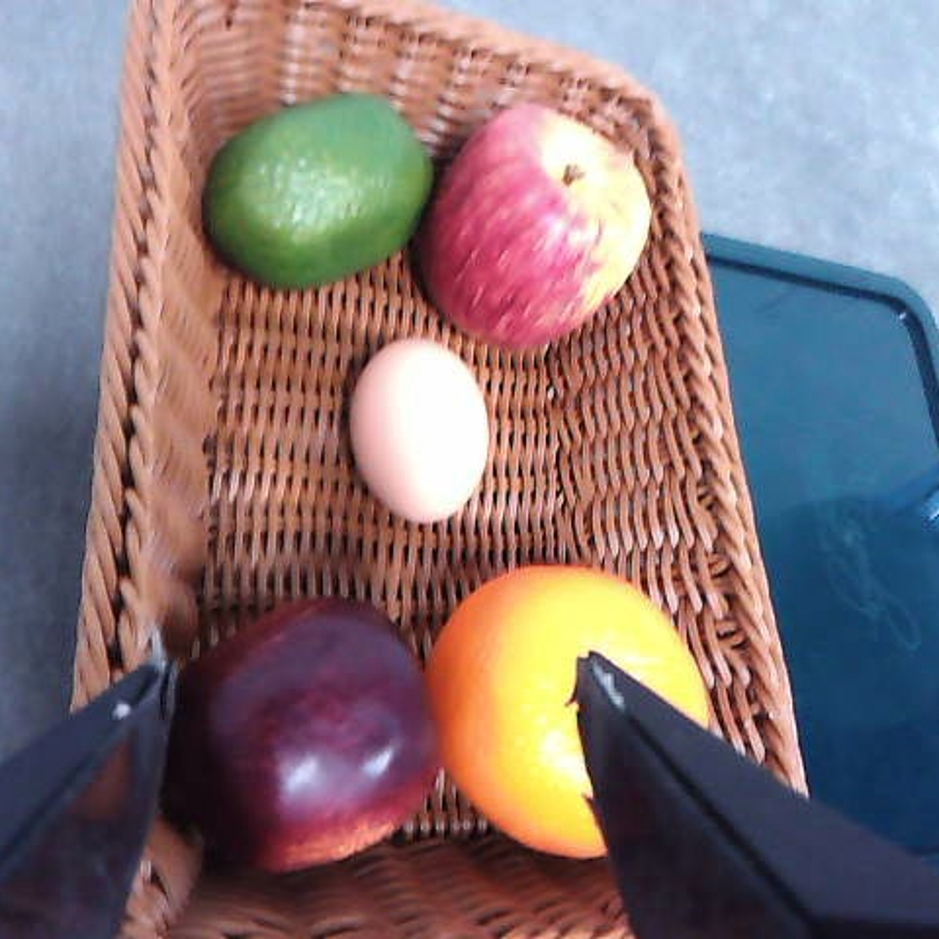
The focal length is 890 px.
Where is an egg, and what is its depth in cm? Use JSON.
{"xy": [417, 409], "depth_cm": 26.9}
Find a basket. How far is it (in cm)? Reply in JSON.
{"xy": [233, 509], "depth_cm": 27.5}
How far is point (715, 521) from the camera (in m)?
0.282
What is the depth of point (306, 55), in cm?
30.4
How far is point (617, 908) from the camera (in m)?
0.226
